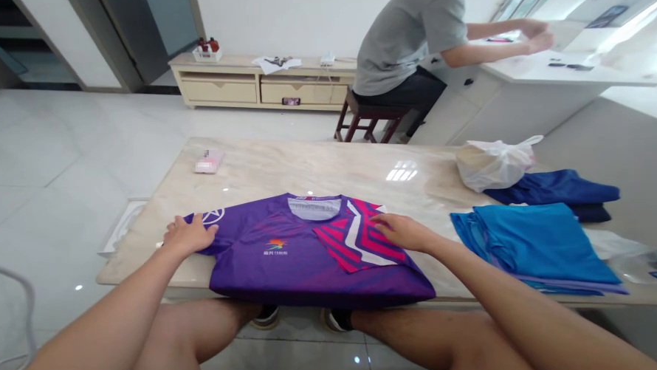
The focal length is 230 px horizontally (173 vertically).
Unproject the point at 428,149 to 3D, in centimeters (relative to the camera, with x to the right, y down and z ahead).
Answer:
(37.2, -17.7, 102.3)

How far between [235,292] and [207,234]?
0.569ft

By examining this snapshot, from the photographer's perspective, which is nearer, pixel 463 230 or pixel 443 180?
pixel 463 230

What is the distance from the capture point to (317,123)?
1.99 meters

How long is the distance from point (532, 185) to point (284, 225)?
0.72m

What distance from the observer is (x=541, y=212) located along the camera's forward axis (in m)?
0.67

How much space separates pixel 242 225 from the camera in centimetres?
54.1

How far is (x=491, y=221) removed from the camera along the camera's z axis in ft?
2.15

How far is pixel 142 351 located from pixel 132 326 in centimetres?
3.7

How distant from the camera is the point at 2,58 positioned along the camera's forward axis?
1.94 m

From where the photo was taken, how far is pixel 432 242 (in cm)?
42.9

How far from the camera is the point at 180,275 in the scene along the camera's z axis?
419 mm

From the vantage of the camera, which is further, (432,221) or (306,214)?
(432,221)

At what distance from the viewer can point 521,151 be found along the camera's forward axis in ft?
2.58

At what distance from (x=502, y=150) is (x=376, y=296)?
636 mm

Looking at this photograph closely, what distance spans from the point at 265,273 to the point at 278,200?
0.26m

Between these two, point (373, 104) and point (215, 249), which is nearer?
point (215, 249)

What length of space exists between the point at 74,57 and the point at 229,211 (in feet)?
8.72

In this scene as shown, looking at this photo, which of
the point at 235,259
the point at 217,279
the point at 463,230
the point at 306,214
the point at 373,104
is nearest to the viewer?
the point at 217,279

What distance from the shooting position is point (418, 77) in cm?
122.6

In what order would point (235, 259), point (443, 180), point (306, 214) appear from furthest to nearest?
1. point (443, 180)
2. point (306, 214)
3. point (235, 259)

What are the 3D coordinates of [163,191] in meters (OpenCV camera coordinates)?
(-0.484, 0.022, 0.593)

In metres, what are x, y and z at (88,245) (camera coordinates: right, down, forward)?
(-1.434, 0.472, 1.080)
